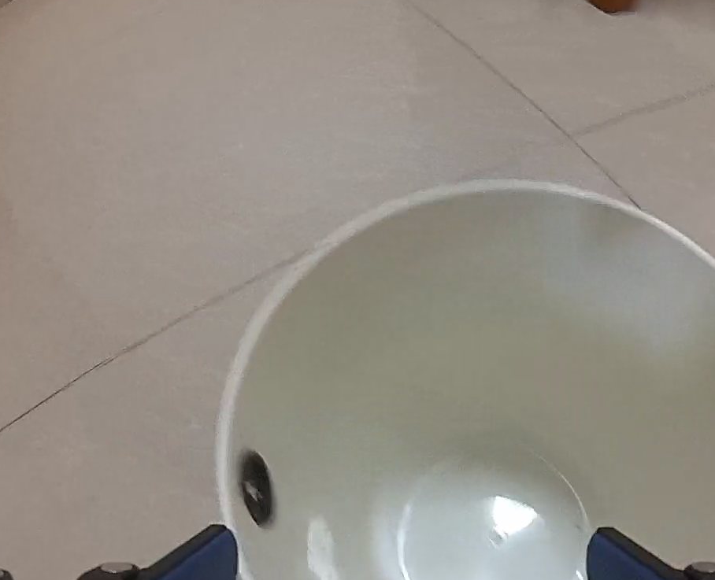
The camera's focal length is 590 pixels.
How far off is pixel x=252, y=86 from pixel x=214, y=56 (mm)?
127 mm

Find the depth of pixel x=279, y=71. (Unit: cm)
76.9 cm

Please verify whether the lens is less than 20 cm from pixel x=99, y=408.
no

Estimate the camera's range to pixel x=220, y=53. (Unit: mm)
825 mm

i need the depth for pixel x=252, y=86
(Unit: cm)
75.9 cm

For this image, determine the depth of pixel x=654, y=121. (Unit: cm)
62.7 cm

